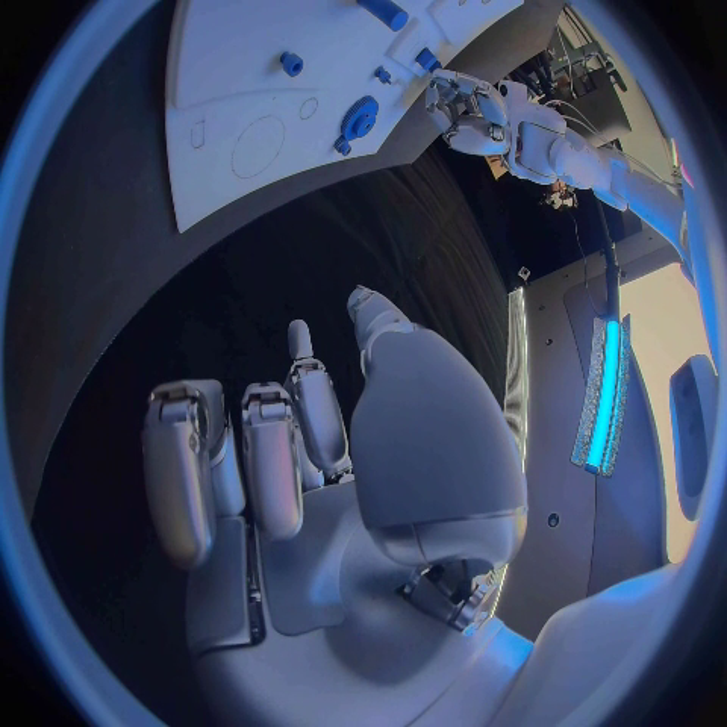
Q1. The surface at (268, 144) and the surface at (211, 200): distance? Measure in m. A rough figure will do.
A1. I'd say 0.08 metres.

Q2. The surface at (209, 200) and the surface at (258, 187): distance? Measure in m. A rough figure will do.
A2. I'd say 0.07 metres.

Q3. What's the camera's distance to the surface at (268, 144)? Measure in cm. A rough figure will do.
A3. The depth is 16 centimetres.

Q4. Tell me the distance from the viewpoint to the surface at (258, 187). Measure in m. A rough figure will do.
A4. The surface at (258, 187) sits about 0.21 metres away.

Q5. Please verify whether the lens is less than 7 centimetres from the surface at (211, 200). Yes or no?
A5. No.

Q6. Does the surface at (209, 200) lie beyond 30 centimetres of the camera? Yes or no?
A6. No.

